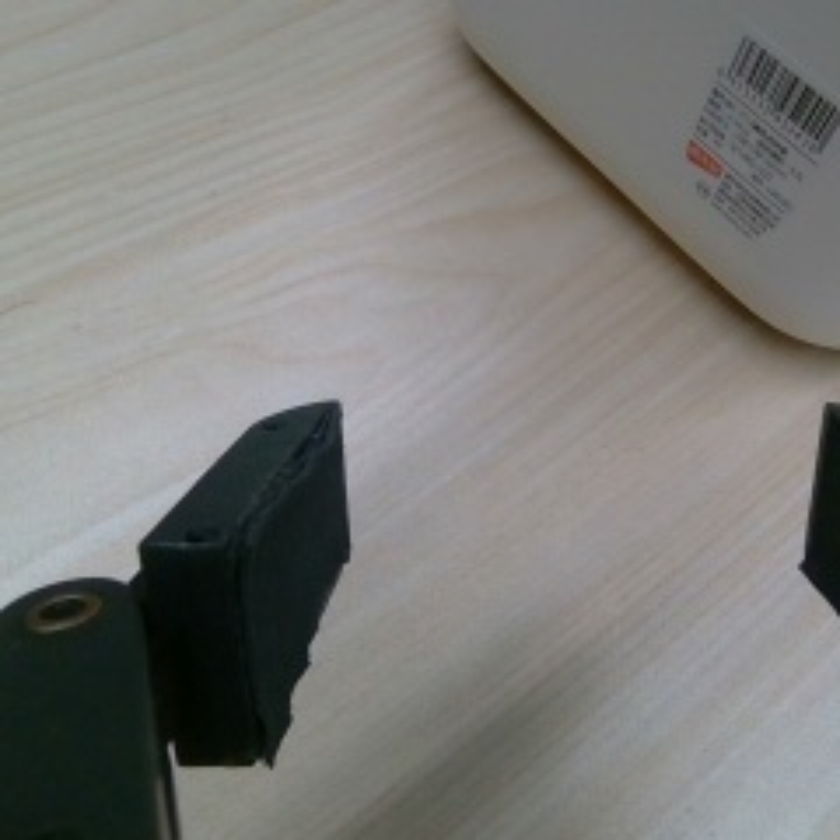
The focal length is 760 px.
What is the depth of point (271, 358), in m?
0.165
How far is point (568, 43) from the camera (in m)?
0.175
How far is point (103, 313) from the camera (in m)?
0.165
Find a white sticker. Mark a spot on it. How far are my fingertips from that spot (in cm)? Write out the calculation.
Where the fingertips would meet: pixel (582, 470), depth: about 11.4 cm
White sticker: pixel (771, 124), depth: about 14.3 cm
Forward = object depth - fingertip depth = 14.3 - 11.4 = 2.9 cm
Right of the fingertips: about 3.8 cm
Down from the fingertips: about -6.3 cm
Straight-line distance = sqrt(forward^2 + right^2 + down^2) = sqrt(2.9^2 + 3.8^2 + (-6.3)^2) = 7.9 cm
